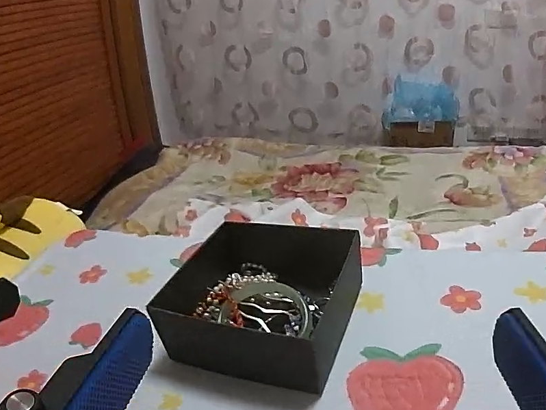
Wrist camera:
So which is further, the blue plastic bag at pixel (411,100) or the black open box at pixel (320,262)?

the blue plastic bag

